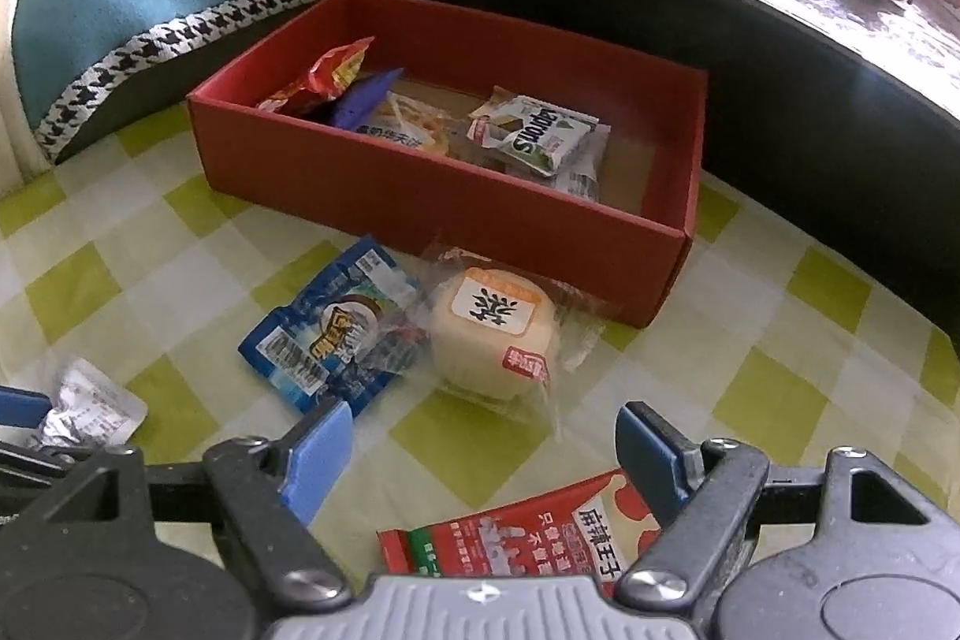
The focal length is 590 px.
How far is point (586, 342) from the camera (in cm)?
27.0
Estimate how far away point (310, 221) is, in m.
0.33
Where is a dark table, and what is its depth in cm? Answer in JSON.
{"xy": [792, 59], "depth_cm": 31.2}
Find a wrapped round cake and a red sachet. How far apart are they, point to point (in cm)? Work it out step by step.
Wrapped round cake: at (496, 334), depth ≈ 24.3 cm
Red sachet: at (523, 535), depth ≈ 22.1 cm
Difference across the image ≈ 8.1 cm
Depth difference = 24.3 - 22.1 = 2.2 cm
Total distance = √(difference across the image² + depth difference²) = √(8.1² + 2.2²) = 8.4 cm
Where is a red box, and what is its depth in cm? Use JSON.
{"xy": [444, 193], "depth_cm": 28.1}
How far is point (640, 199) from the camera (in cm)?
37.1
